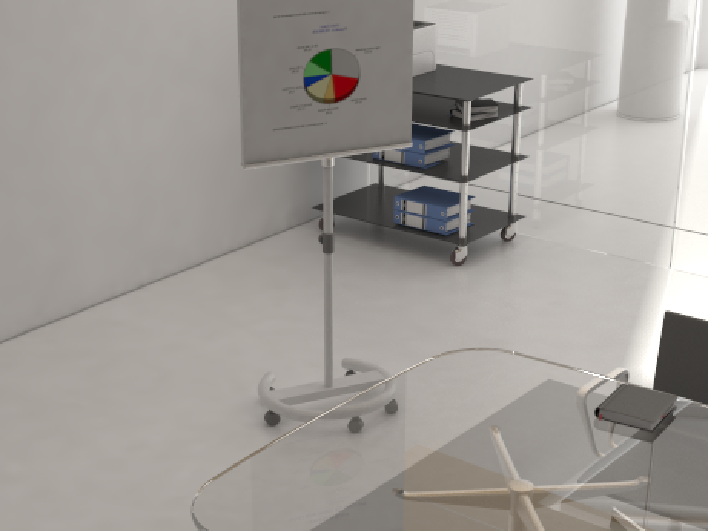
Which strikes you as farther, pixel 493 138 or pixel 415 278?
pixel 493 138

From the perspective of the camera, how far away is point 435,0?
724 centimetres

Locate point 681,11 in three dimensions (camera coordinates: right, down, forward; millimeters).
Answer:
(1491, -1159, 6427)

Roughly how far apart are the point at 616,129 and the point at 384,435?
360cm

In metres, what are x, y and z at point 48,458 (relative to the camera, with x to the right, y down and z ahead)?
(-1.13, 0.71, 4.95)

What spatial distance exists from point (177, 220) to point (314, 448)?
334 cm

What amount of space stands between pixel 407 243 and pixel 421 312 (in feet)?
3.11

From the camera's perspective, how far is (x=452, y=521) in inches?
125

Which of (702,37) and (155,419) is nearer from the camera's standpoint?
(155,419)

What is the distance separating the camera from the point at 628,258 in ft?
22.8

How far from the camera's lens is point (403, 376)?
3927mm

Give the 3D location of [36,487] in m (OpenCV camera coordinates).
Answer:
(-1.13, 0.79, 4.75)

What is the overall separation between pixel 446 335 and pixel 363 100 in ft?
4.79

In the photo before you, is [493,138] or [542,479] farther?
[493,138]

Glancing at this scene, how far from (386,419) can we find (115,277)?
304cm

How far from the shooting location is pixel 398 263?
22.6 feet

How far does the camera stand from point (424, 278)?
6694mm

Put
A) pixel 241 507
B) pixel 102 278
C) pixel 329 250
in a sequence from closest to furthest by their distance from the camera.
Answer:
pixel 241 507 → pixel 329 250 → pixel 102 278

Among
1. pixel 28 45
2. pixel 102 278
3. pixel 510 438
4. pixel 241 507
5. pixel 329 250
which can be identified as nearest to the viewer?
pixel 241 507

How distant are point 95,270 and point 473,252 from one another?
6.42 ft

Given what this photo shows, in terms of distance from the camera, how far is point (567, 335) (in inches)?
238

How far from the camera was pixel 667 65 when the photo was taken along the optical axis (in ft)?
21.5

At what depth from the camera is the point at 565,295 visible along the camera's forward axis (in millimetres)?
6485
